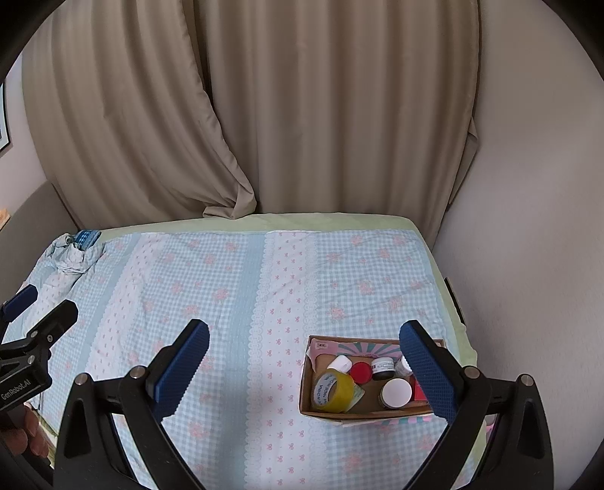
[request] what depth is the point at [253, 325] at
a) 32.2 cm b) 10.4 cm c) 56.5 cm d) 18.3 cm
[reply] c) 56.5 cm
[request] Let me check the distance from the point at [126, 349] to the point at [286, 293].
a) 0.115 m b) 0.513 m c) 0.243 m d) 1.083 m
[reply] b) 0.513 m
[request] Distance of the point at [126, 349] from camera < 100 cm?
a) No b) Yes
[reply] b) Yes
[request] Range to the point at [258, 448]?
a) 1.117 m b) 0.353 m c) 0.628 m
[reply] b) 0.353 m
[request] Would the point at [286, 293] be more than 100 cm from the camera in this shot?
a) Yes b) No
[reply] b) No
